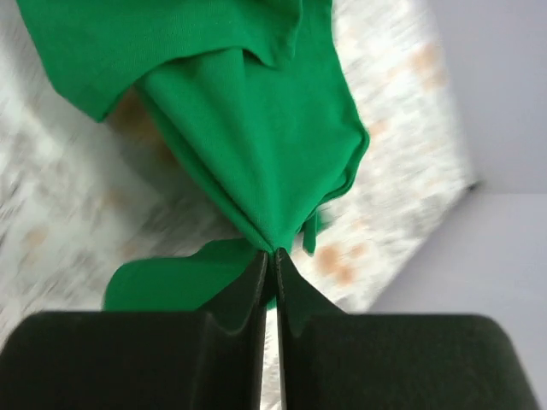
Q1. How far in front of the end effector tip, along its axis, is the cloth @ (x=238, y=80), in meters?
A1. 0.110 m

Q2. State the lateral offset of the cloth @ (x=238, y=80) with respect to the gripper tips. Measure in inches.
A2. Left 0.8 in

